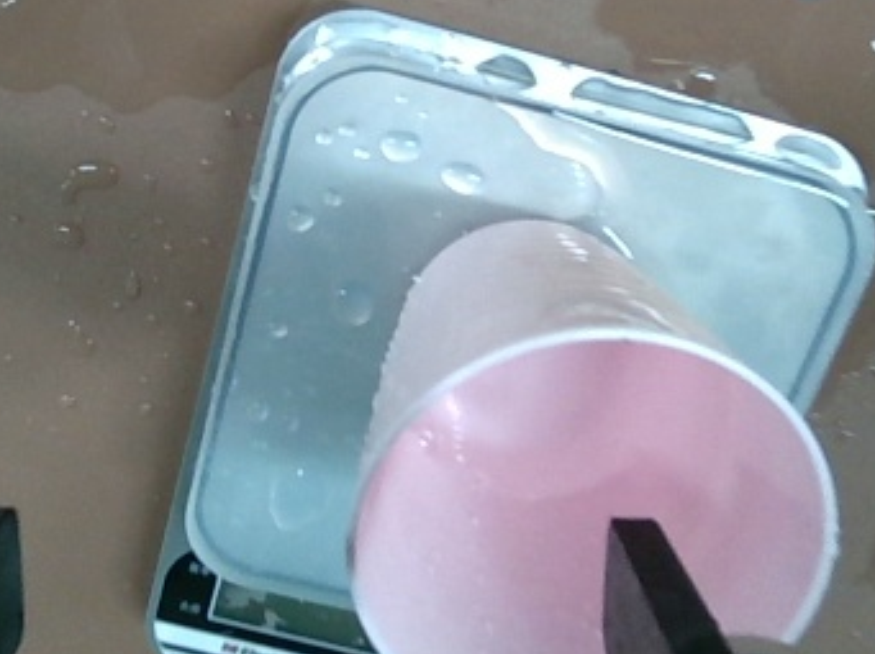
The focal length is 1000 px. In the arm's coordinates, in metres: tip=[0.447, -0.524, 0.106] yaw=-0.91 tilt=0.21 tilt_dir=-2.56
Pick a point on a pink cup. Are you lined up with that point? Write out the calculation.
Pink cup: pixel (586, 478)
Spot straight below the gripper: (338, 360)
Gap right in the image ≈ 0.055 m
Gap up in the image ≈ -0.016 m
Image right, in the arm's axes = (cos(yaw), sin(yaw)) = (cos(-0.91), sin(-0.91)) = (0.614, -0.790)
Image up, in the arm's axes = (-sin(yaw), cos(yaw)) = (0.790, 0.614)
Move = gap right × image right + gap up × image up = 0.055 × (0.614, -0.790) + (-0.016) × (0.790, 0.614) = (0.021, -0.053) m
Goal = tip + move = (0.447, -0.524) + (0.021, -0.053) = (0.468, -0.577) m
Distance to move = √(0.021² + (-0.053)²) = 0.057 m
Lined up (within 0.02 m)? 0.057 ≥ 0.02, so no
